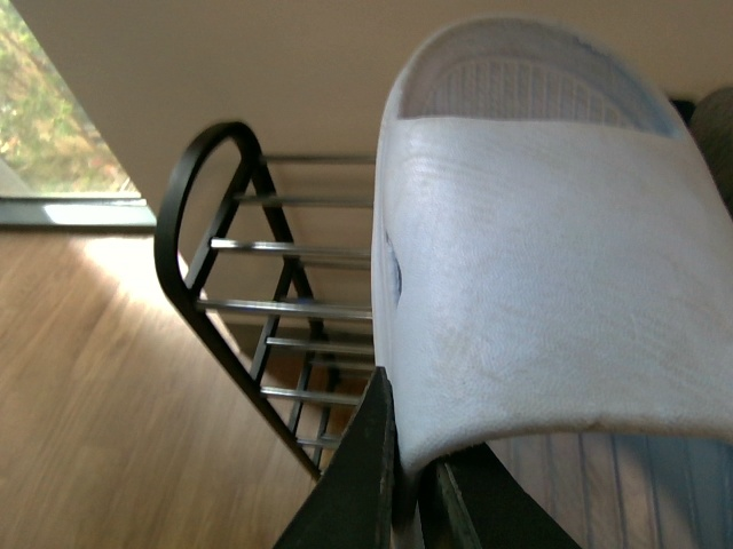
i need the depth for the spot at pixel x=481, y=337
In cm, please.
7.3 cm.
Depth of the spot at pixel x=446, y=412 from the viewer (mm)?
70 mm.
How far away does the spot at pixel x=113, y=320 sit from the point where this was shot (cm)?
98.6 cm.
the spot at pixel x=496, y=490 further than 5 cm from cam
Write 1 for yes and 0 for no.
1
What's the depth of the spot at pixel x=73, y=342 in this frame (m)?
0.960 m.
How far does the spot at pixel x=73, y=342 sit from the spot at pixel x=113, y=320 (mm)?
88 mm.
